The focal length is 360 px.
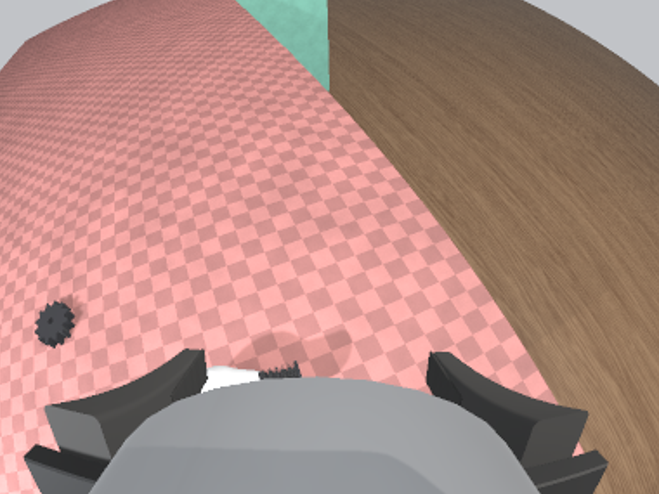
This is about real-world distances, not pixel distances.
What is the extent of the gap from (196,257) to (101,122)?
0.35 metres

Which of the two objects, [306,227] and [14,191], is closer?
[306,227]

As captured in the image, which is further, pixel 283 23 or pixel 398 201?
pixel 283 23

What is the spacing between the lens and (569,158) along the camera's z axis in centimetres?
159.7

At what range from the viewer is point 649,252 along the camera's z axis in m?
1.24

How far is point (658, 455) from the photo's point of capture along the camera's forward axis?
29.03 inches

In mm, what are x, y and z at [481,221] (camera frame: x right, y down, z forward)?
(595, -105, 1336)

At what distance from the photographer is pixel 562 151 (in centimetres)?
162.8

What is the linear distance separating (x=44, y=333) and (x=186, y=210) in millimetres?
186

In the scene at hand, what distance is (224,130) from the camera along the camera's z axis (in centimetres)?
42.1

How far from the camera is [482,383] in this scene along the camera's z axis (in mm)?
86

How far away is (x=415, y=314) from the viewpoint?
0.27 metres

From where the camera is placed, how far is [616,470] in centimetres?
74.3

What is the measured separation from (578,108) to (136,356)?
270.3cm

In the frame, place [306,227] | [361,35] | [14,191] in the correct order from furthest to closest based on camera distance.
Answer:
1. [361,35]
2. [14,191]
3. [306,227]

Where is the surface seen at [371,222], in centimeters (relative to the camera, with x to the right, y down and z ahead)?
(3.9, -2.2, 32.9)

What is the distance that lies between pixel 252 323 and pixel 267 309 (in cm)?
1.7
